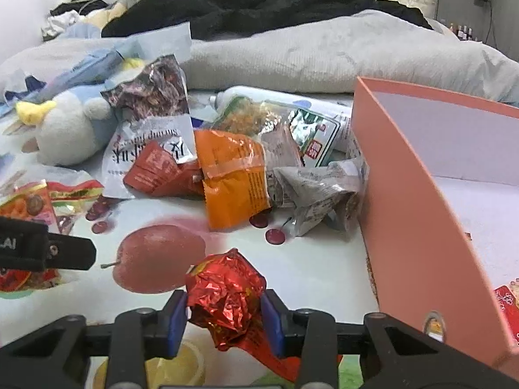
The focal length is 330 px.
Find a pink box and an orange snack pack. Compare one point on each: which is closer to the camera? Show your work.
Pink box: at (458, 164), depth ≈ 32.9 cm
Orange snack pack: at (233, 162), depth ≈ 29.9 cm
Compare the depths: 29.9 < 32.9
Closer to the camera: orange snack pack
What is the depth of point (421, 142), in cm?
32.3
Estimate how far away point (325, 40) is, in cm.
55.8
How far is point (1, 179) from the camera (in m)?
0.396
